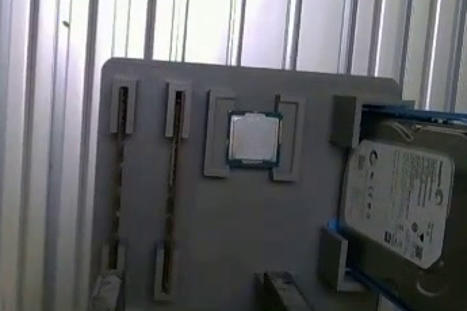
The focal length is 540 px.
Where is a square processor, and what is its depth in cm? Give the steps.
Position in the image: (255, 131)
Opposite edges: (252, 166), (255, 112)
Size in pixels = √((255 - 252)² + (166 - 112)²) = 54 px
Physical size ≈ 3.6 cm
Depth = focal length × physical size / size in pixels = 540 × 3.6 / 54 = 36.0 cm
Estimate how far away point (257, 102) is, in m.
0.362
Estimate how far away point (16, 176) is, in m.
0.372
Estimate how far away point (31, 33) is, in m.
0.363
